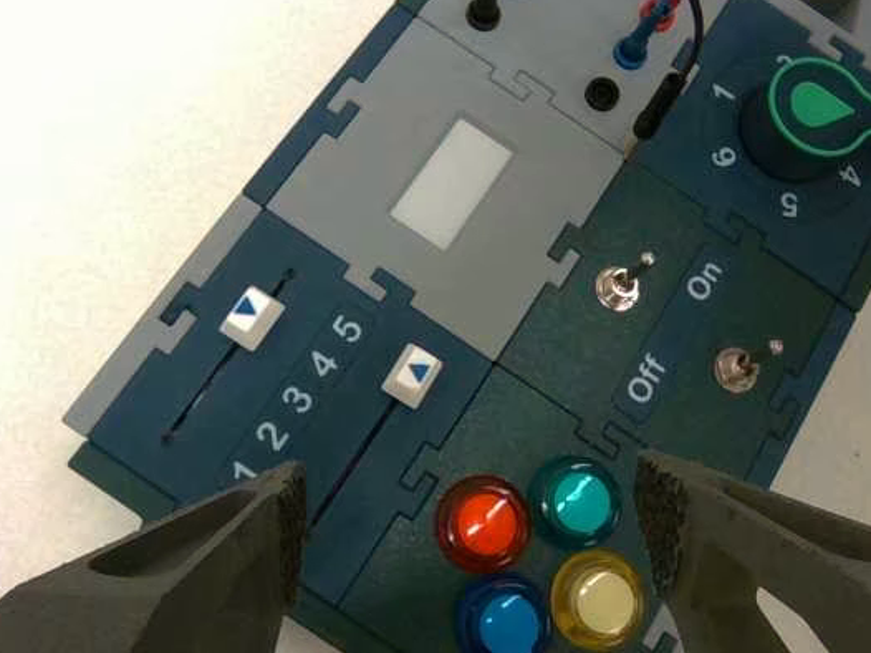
- To reach the red button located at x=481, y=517, does the green knob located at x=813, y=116 need to go left or right, judging by the image?
- Left.
- With respect to the green knob, does the red button appear down or up in the frame?
- Down.
- Is the width of the red button smaller than 0.5 in?
- Nope.
